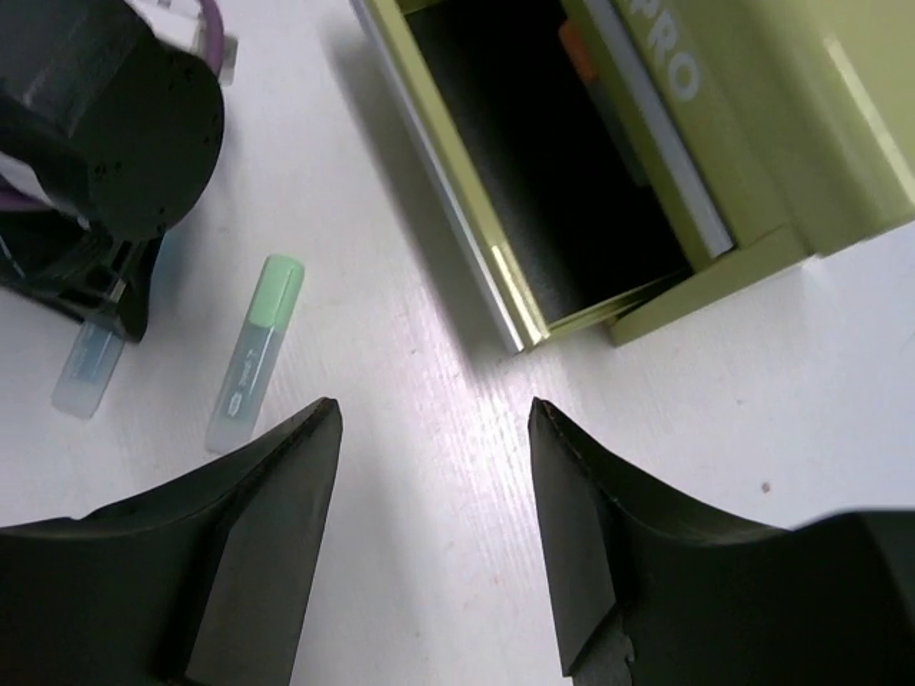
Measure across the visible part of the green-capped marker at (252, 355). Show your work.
Actual span ≈ 2.4 cm
Endpoints: (234, 349), (275, 362)
Span in the image = √((275 - 234)² + (362 - 349)²) = 43 px
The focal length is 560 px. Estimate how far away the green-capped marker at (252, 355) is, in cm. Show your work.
Distance = focal length × actual span / span in the image = 560 × 2.4 / 43 = 31.3 cm
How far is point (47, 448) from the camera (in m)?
0.31
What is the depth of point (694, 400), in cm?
35.6
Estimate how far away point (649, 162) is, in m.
0.28
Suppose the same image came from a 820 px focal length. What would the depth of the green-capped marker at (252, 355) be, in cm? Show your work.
Distance = focal length × actual span / span in the image = 820 × 2.4 / 43 = 45.8 cm
